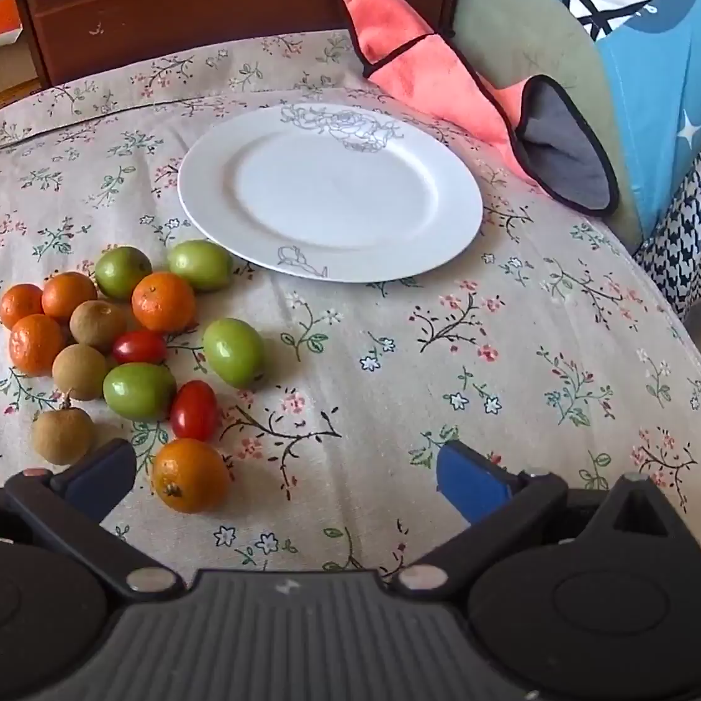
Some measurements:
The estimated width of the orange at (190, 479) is 3.2 cm.
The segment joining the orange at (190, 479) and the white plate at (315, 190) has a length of 20.8 cm.
